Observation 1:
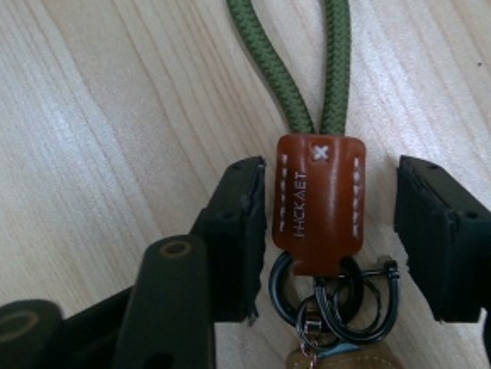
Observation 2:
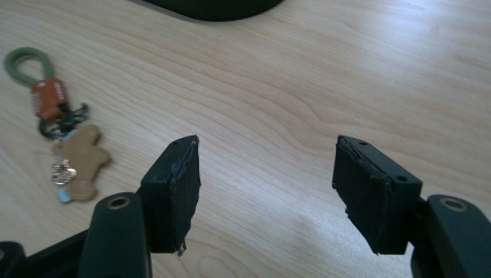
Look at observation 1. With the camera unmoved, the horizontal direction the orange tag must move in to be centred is left.
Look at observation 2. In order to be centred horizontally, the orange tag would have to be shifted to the right.
